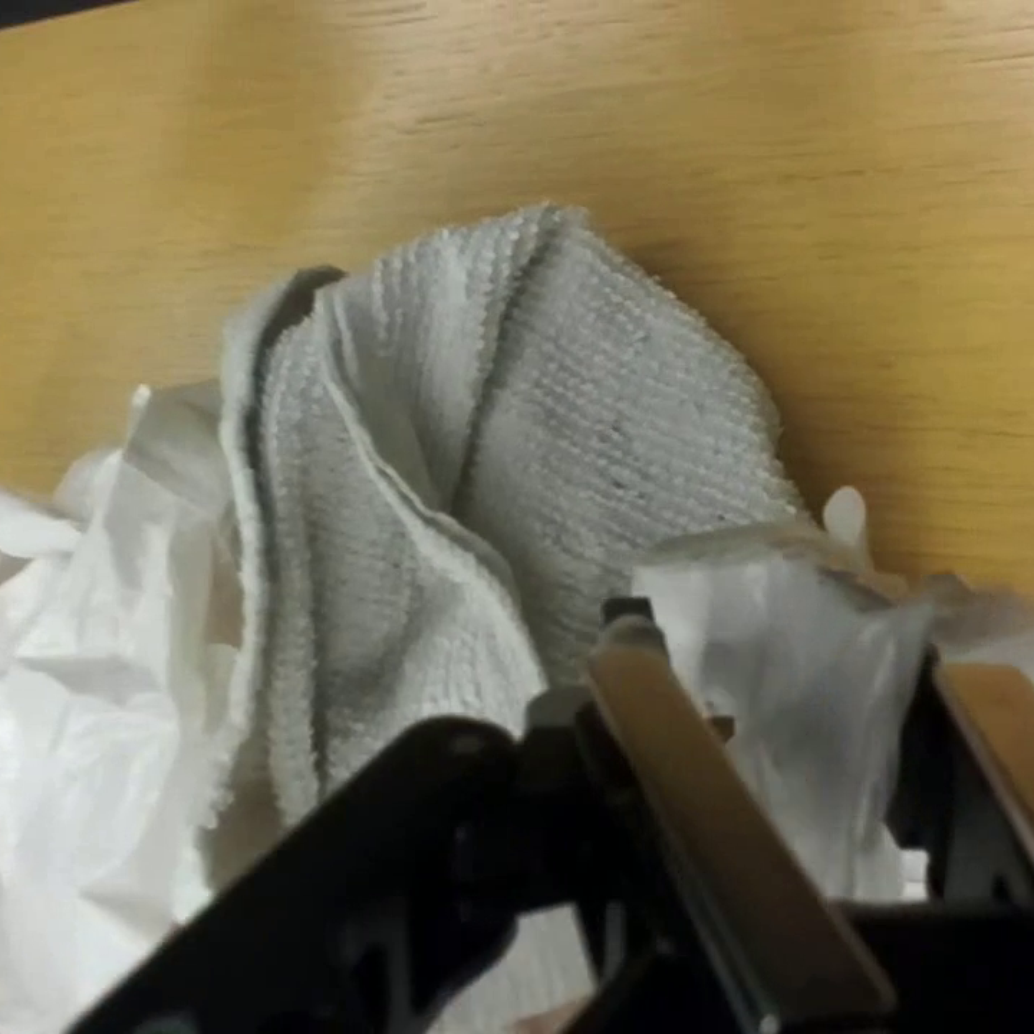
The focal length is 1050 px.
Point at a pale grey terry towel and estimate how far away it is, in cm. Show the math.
Pixel: (499, 421)
Edge pixels: (242, 570), (742, 361)
Size in the image = sqrt((742 - 242)^2 + (570 - 361)^2) = 542 px
Actual size: about 13.1 cm
Distance = focal length * actual size / size in the image = 1050 * 13.1 / 542 = 25.4 cm
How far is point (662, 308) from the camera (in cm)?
26.8
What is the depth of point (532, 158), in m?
0.295
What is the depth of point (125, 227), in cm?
34.8
